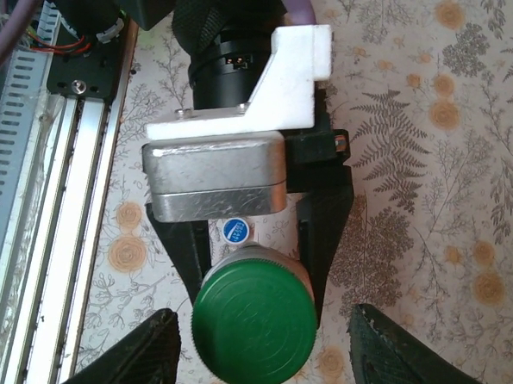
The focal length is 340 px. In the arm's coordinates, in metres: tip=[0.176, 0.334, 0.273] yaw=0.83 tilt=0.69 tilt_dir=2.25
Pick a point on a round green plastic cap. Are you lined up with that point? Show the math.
Round green plastic cap: pixel (253, 327)
Going straight down, the gripper lands at: (262, 319)
Offset right in the image: about -0.003 m
Offset up in the image: about -0.003 m
Image right, in the arm's axes = (cos(yaw), sin(yaw)) = (cos(0.83), sin(0.83)) = (0.675, 0.738)
Image up, in the arm's axes = (-sin(yaw), cos(yaw)) = (-0.738, 0.675)
Move = offset right * image right + offset up * image up = -0.003 * (0.675, 0.738) + (-0.003) * (-0.738, 0.675) = (0.000, -0.004) m
Goal = tip + move = (0.176, 0.334) + (0.000, -0.004) = (0.176, 0.330) m
Distance to move = sqrt(0.000^2 + (-0.004)^2) = 0.004 m
Lined up (within 0.02 m)? 0.004 < 0.02, so yes
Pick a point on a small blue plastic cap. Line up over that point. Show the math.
Small blue plastic cap: pixel (235, 228)
Going straight down, the gripper lands at: (262, 319)
Offset right in the image: about 0.003 m
Offset up in the image: about 0.066 m
Image right, in the arm's axes = (cos(yaw), sin(yaw)) = (cos(0.83), sin(0.83)) = (0.675, 0.738)
Image up, in the arm's axes = (-sin(yaw), cos(yaw)) = (-0.738, 0.675)
Move = offset right * image right + offset up * image up = 0.003 * (0.675, 0.738) + 0.066 * (-0.738, 0.675) = (-0.047, 0.047) m
Goal = tip + move = (0.176, 0.334) + (-0.047, 0.047) = (0.129, 0.381) m
Distance to move = sqrt((-0.047)^2 + 0.047^2) = 0.066 m
Lined up before the move (within 0.02 m)? 0.066 >= 0.02, so no
